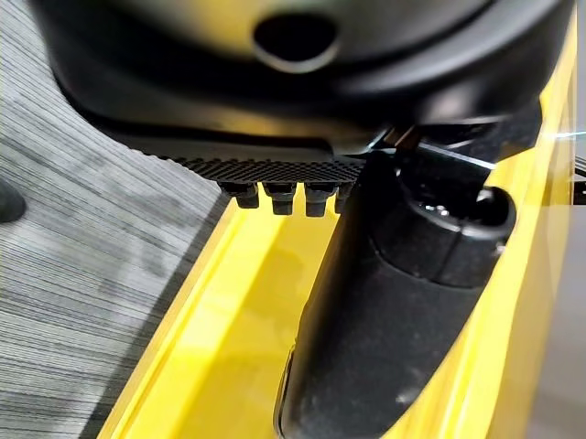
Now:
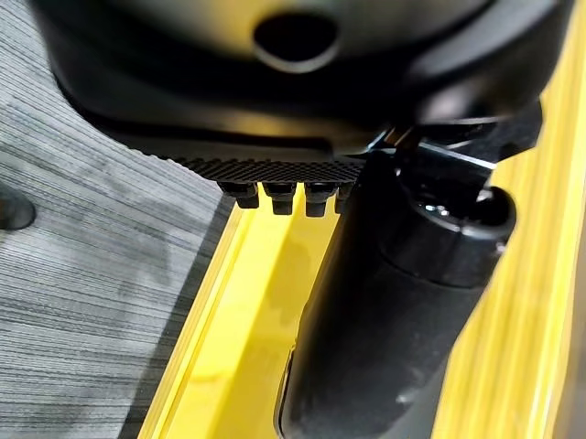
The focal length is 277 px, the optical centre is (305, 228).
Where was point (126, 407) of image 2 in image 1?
[93, 403]
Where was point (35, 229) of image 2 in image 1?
[25, 220]
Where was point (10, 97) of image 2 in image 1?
[17, 94]
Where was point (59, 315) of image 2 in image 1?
[37, 306]
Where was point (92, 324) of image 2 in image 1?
[68, 318]
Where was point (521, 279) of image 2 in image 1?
hidden
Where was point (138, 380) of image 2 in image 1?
[108, 377]
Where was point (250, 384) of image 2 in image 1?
[217, 391]
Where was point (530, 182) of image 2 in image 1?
hidden
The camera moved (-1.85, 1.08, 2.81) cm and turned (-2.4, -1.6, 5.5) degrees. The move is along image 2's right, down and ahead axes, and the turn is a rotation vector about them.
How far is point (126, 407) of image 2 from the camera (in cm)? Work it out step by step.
Match in image 1: (93, 403)
Lens distortion: small
Without the rotation = (93, 403) rotated by (2.4, 1.6, -5.5) degrees = (127, 402)
Parallax in y = 402 - 407 = -5 px, too small to triangulate
Estimated depth ≈ 52.1 cm
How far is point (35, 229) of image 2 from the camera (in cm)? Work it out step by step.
Match in image 1: (25, 220)
Lens distortion: small
Without the rotation = (25, 220) rotated by (2.4, 1.6, -5.5) degrees = (40, 235)
Parallax in y = 235 - 229 = 6 px, too small to triangulate
Estimated depth ≈ 43.7 cm
